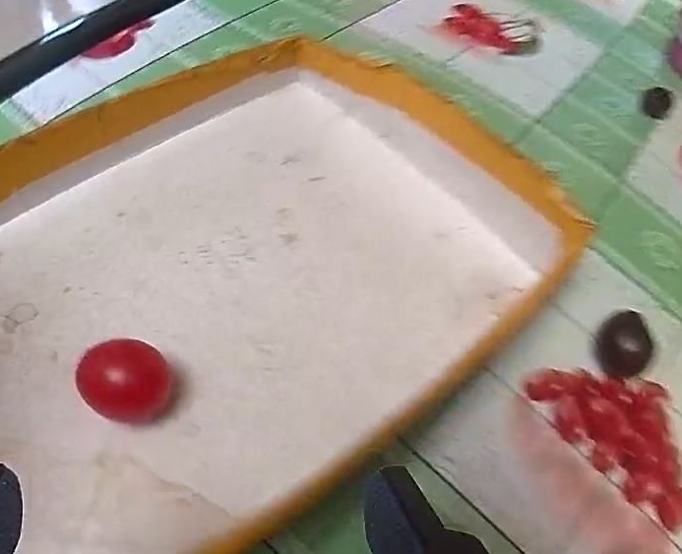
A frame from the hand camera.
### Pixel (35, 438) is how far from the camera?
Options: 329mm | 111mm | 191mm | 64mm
191mm

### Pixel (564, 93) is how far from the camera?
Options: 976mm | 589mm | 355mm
355mm

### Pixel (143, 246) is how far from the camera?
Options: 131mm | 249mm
249mm

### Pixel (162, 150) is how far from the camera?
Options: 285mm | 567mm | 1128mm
285mm

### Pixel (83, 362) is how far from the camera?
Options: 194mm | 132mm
194mm

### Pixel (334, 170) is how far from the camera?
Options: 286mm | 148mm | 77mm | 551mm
286mm

